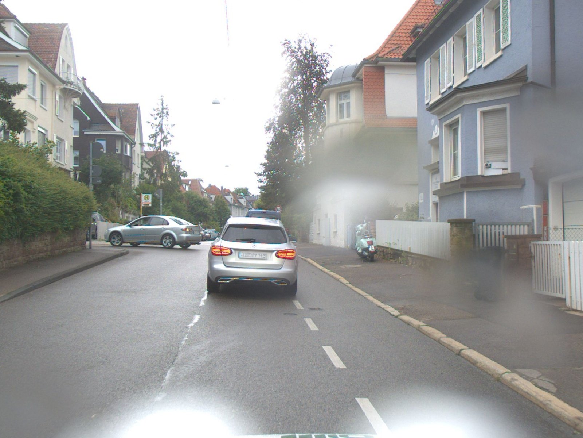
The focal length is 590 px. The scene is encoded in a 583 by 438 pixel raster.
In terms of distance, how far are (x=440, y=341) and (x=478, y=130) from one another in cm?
919

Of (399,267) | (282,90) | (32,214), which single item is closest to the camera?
(32,214)

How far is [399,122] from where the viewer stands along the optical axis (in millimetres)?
28650

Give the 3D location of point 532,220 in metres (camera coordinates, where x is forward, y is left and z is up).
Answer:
(14.01, -5.77, -0.03)

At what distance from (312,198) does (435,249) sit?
2519 centimetres

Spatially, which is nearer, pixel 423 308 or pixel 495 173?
pixel 423 308

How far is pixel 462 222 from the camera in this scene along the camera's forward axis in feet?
44.6

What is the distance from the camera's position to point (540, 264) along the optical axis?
10247 millimetres

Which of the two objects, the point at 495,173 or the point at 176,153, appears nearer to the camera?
the point at 495,173

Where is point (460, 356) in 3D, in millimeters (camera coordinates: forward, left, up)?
(6652, -1916, -1478)

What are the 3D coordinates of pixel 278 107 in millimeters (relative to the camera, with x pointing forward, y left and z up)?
(39798, 850, 7178)

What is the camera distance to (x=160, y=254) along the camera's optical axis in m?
21.7

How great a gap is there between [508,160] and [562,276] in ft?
19.7

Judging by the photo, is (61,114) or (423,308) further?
(61,114)

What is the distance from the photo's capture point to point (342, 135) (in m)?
31.9

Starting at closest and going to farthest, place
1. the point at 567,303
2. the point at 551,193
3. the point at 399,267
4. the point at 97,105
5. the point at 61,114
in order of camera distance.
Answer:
1. the point at 567,303
2. the point at 551,193
3. the point at 399,267
4. the point at 61,114
5. the point at 97,105

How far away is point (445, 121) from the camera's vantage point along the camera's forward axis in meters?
17.2

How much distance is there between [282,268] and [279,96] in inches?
1204

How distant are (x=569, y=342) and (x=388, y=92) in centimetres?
2340

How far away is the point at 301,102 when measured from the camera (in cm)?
4105

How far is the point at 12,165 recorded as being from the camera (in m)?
13.3

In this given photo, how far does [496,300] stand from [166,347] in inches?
242

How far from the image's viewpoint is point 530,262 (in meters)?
10.4
